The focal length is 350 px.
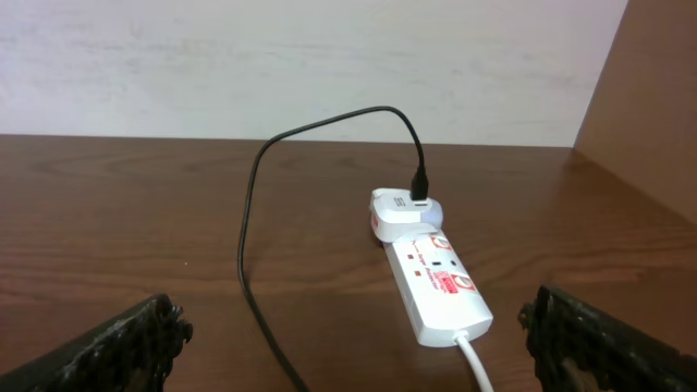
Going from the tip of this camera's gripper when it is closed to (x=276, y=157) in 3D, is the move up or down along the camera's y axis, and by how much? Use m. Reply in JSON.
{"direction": "up", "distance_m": 0.091}

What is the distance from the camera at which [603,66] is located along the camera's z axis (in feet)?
1.97

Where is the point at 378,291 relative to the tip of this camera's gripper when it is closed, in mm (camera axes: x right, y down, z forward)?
(30, 53, 226)

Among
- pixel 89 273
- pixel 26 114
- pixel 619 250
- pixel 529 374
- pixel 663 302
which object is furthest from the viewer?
pixel 26 114

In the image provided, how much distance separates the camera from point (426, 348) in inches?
10.72

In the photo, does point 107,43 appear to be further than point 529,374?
Yes

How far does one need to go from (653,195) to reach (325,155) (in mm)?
495

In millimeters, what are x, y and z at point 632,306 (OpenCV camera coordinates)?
(270, 106, 330)

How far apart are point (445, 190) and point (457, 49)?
0.24 m

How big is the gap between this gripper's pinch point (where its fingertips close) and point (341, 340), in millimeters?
196

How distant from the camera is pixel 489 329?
294 millimetres

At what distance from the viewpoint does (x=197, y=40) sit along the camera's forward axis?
52.3 centimetres

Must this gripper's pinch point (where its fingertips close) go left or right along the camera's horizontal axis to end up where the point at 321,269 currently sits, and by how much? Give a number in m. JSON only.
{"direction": "left", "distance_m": 0.022}

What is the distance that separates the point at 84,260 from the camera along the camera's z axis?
327mm

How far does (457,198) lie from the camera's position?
0.47 metres

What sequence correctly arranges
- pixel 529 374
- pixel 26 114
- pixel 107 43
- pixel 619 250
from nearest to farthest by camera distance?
pixel 529 374 → pixel 619 250 → pixel 107 43 → pixel 26 114

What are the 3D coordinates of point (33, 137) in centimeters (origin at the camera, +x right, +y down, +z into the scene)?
(-48.2, -8.7, 54.1)

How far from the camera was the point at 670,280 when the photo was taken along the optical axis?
366mm

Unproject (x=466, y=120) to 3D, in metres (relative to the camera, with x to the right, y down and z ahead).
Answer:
(0.216, -0.132, 0.631)

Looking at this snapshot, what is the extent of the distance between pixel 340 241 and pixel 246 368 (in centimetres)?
16.1

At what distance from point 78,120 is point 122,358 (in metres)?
0.64

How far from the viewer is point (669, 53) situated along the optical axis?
499 mm

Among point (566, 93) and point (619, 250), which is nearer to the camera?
point (619, 250)

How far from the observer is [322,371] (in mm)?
252

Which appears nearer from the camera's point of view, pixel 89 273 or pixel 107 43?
pixel 89 273

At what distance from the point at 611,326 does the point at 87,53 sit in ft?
2.19

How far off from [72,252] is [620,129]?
770 millimetres
